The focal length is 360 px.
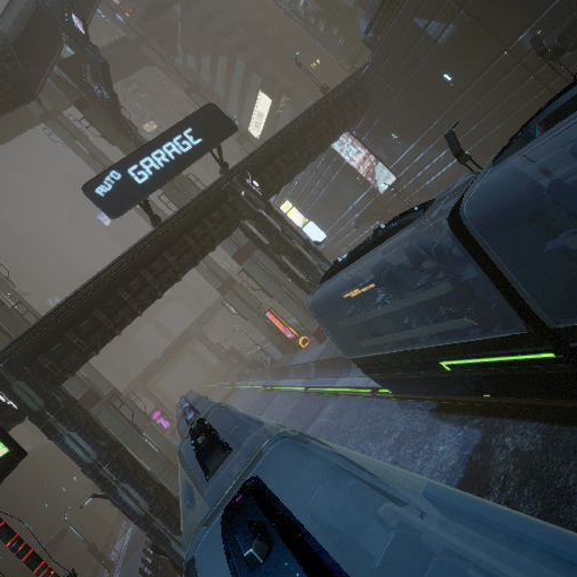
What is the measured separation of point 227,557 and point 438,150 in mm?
27053

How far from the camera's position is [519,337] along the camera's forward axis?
24.0 feet

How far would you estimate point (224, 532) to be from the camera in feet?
11.3

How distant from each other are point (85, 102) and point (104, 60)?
6676 millimetres

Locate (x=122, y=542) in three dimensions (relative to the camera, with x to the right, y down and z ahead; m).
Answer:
(-14.60, 22.17, 33.23)

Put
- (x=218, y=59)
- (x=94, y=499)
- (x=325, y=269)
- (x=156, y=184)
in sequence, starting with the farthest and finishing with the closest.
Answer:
(x=218, y=59) → (x=94, y=499) → (x=325, y=269) → (x=156, y=184)

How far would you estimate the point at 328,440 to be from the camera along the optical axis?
61.0 ft

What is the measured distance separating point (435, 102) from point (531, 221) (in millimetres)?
19643

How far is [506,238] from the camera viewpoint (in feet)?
21.9

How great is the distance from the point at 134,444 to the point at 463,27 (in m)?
31.5

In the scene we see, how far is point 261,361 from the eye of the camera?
146 ft

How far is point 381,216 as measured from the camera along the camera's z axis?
31.8 metres

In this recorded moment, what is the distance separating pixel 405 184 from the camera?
29.0 meters

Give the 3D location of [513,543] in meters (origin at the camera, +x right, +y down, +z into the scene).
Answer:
(1.32, 1.49, 2.25)

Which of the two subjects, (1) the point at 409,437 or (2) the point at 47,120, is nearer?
(1) the point at 409,437

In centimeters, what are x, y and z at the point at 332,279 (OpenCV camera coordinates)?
(179, -41, 1479)

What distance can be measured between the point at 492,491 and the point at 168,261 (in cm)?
1505

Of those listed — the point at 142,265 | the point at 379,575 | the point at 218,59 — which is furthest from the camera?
the point at 218,59

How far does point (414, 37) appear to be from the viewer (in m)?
20.4

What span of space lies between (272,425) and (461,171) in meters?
23.0

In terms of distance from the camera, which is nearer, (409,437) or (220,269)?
(409,437)

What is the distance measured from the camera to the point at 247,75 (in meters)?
49.0

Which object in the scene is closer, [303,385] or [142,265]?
[142,265]
